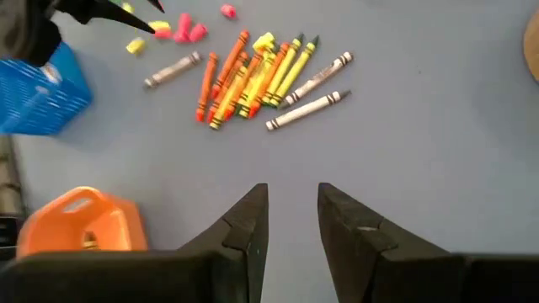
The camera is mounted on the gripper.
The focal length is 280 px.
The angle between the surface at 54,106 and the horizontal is 82°.
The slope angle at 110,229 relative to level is 2°.
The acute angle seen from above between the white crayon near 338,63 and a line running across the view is 33°.
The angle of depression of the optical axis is 66°.
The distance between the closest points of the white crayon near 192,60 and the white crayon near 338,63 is 128 mm.
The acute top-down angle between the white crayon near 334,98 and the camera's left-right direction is 19°.
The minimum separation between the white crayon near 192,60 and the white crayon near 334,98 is 131 mm.
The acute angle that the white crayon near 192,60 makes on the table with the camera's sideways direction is 20°.
